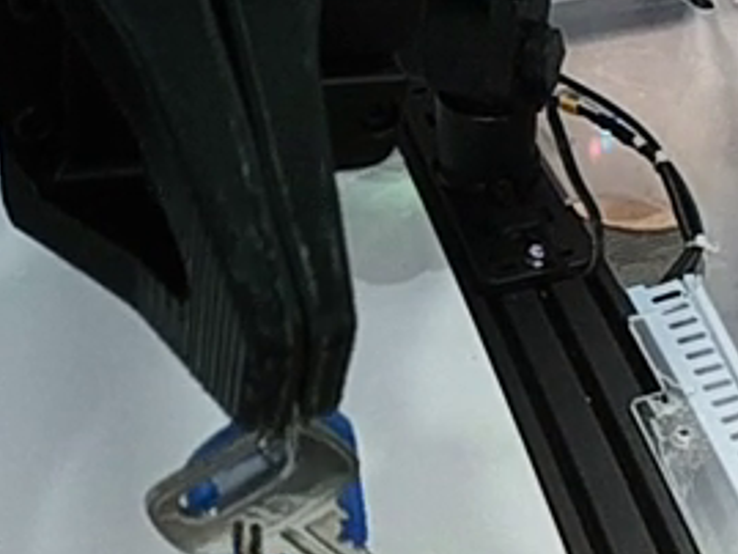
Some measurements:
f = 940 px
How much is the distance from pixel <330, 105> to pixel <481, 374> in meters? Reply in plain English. 0.35 meters or so.
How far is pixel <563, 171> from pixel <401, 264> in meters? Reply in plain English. I get 0.13 meters.
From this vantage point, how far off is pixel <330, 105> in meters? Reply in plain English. 0.16 meters from the camera.
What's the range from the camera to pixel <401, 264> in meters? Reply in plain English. Roughly 0.56 meters from the viewpoint.
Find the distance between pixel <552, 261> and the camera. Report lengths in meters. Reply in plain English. Estimated at 0.54 meters.
